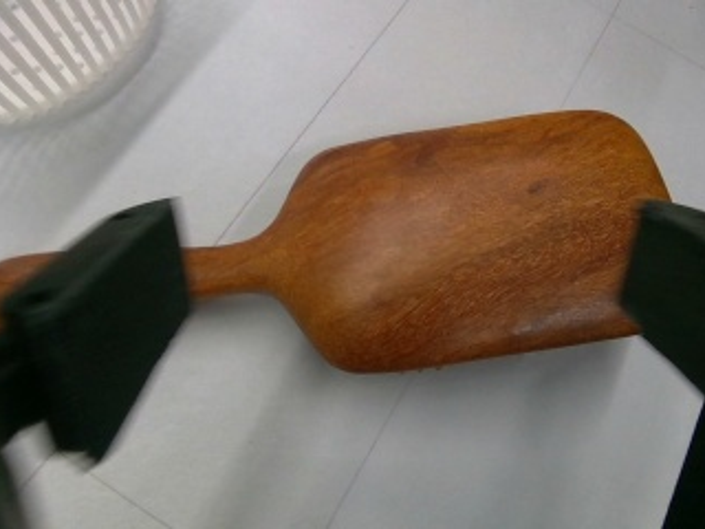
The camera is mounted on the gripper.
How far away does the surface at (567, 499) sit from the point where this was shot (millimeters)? About 173 millimeters.
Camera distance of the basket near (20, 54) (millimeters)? About 173 millimeters.
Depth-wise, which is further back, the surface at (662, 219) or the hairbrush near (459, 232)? The hairbrush near (459, 232).
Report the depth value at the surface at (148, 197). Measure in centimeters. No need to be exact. About 19 centimeters.
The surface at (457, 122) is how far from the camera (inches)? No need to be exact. About 9 inches.
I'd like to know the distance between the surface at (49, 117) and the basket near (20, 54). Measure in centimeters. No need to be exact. About 3 centimeters.
